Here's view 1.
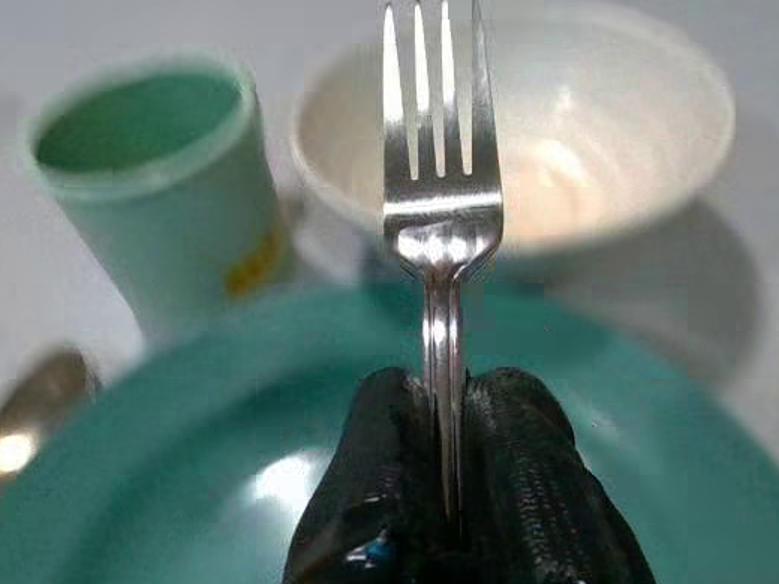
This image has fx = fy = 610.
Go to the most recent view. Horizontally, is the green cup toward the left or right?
left
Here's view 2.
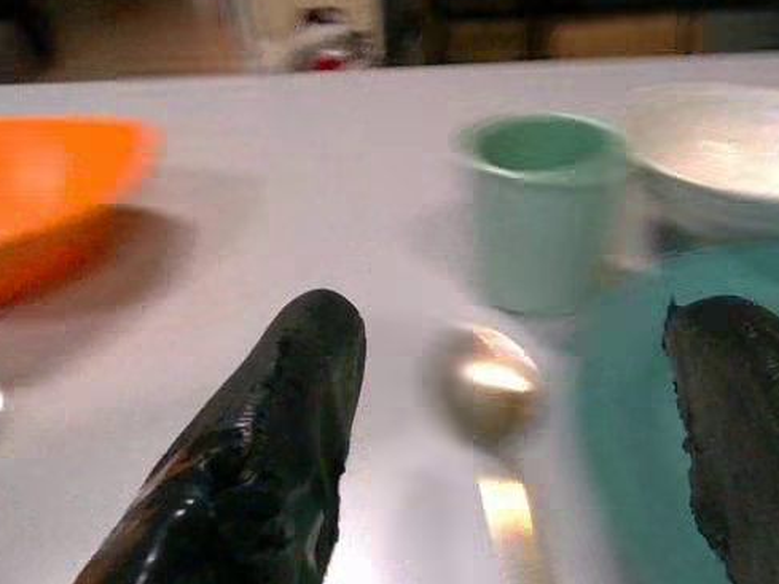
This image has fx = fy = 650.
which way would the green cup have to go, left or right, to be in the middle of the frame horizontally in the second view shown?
left
